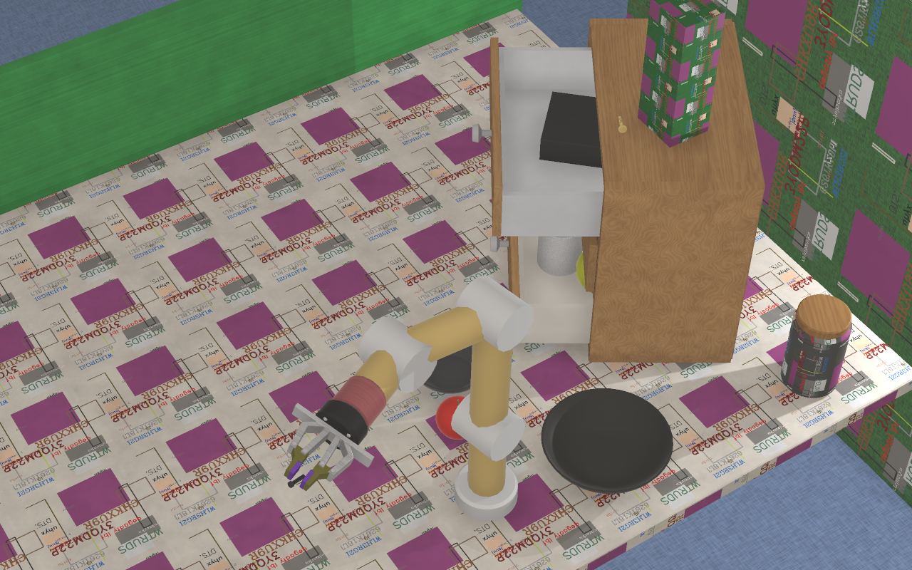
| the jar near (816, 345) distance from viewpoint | 7.8 feet |
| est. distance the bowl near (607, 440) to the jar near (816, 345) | 1.1 feet |
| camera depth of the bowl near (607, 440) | 7.8 feet |
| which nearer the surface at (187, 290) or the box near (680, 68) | the box near (680, 68) |
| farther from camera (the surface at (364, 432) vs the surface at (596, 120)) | the surface at (596, 120) |
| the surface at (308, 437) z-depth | 7.9 feet |
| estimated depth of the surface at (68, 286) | 8.5 feet |
